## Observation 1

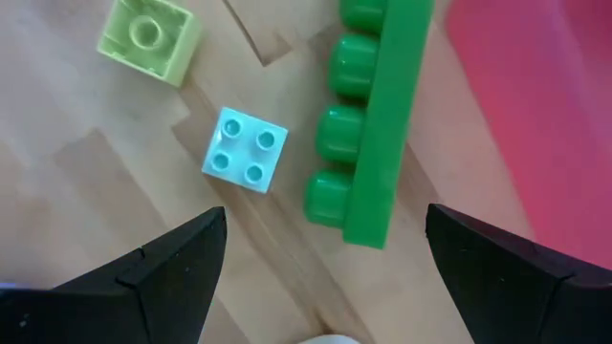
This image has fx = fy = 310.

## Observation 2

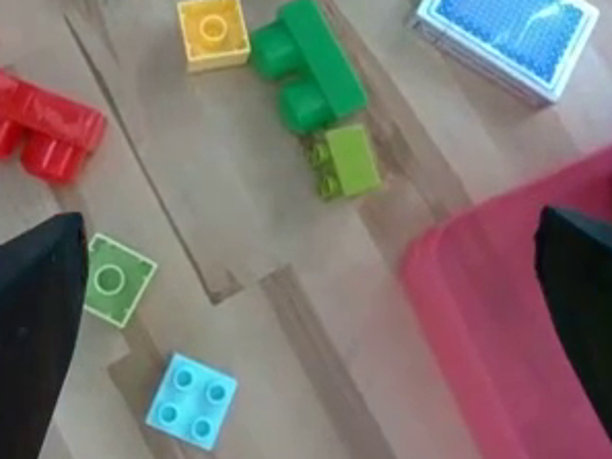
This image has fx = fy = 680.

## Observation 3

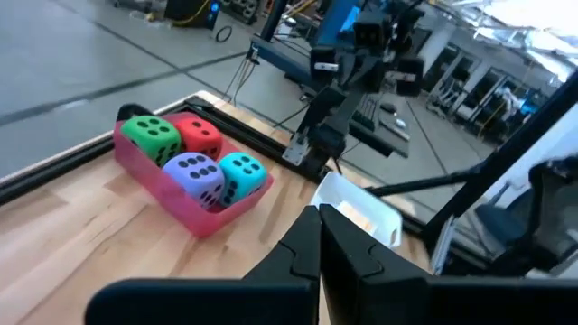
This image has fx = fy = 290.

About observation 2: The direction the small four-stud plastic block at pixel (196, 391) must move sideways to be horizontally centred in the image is right.
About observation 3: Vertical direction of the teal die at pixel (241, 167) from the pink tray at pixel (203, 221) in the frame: up
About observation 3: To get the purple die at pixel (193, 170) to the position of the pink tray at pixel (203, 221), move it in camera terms 2.3 cm right, 7.9 cm down and 2.3 cm back.
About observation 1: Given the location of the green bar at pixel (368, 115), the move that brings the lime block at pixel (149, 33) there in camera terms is 9.6 cm right, 3.6 cm down and 0.1 cm back.
